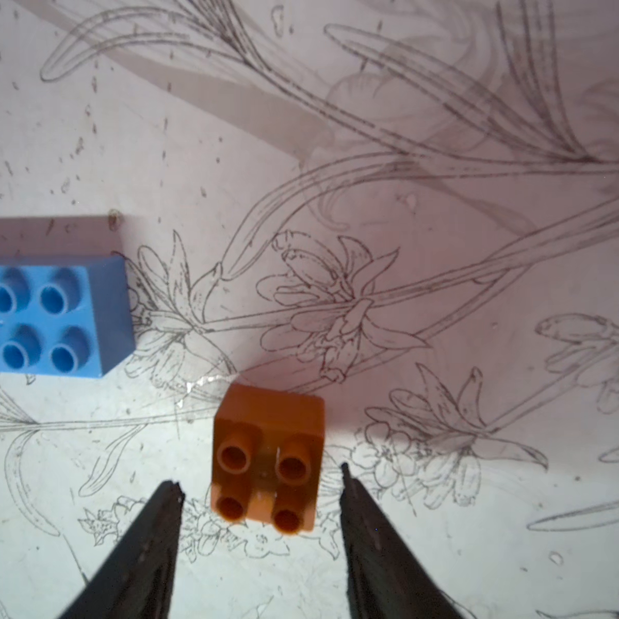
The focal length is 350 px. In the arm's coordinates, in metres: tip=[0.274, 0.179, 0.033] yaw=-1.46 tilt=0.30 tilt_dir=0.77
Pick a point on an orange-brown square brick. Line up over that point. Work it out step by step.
Orange-brown square brick: at (267, 461)
Spot straight below the gripper: (264, 488)
Offset right in the image ~ 0.001 m
Offset up in the image ~ 0.008 m
Image right, in the arm's axes = (cos(yaw), sin(yaw)) = (cos(-1.46), sin(-1.46)) = (0.111, -0.994)
Image up, in the arm's axes = (-sin(yaw), cos(yaw)) = (0.994, 0.111)
Move = offset right * image right + offset up * image up = 0.001 * (0.111, -0.994) + 0.008 * (0.994, 0.111) = (0.008, 0.000) m
Target = tip + move = (0.274, 0.179) + (0.008, 0.000) = (0.282, 0.179) m
Distance to move = sqrt(0.008**2 + 0.000**2) = 0.008 m
Lined up before the move (within 0.02 m)? 0.008 < 0.02, so yes
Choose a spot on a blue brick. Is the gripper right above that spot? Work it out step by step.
Blue brick: at (13, 316)
Spot straight below the gripper: (264, 488)
Offset right in the image ~ -0.075 m
Offset up in the image ~ 0.045 m
Image right, in the arm's axes = (cos(yaw), sin(yaw)) = (cos(-1.46), sin(-1.46)) = (0.111, -0.994)
Image up, in the arm's axes = (-sin(yaw), cos(yaw)) = (0.994, 0.111)
Move = offset right * image right + offset up * image up = -0.075 * (0.111, -0.994) + 0.045 * (0.994, 0.111) = (0.036, 0.080) m
Target = tip + move = (0.274, 0.179) + (0.036, 0.080) = (0.310, 0.259) m
Distance to move = sqrt(0.036**2 + 0.080**2) = 0.088 m
Lined up (within 0.02 m)? 0.088 >= 0.02, so no
